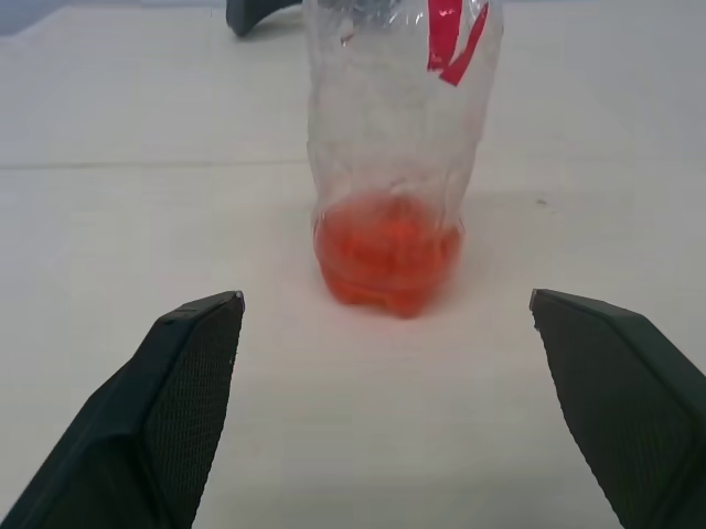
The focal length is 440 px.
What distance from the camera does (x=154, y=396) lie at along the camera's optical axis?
0.199ft

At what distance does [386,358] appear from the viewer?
16.1cm

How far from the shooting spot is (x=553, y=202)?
0.229 meters

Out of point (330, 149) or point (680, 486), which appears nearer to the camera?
point (680, 486)

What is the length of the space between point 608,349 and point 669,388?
1.3cm

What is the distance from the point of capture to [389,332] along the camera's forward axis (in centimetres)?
17.2

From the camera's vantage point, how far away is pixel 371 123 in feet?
0.436

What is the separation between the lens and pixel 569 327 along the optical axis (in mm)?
86

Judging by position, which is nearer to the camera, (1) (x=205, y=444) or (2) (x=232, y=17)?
(1) (x=205, y=444)

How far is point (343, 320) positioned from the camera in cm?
17.6

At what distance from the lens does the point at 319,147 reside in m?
0.148

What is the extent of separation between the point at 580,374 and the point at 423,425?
2.33 inches

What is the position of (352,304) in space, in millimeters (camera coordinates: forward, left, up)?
(183, 0, -16)

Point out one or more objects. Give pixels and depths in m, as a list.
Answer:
- torn red label (452,36): 0.113 m

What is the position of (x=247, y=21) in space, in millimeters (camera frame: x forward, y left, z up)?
(425, 104, 245)

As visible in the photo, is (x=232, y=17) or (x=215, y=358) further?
(x=232, y=17)

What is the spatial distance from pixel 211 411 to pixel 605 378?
70 mm
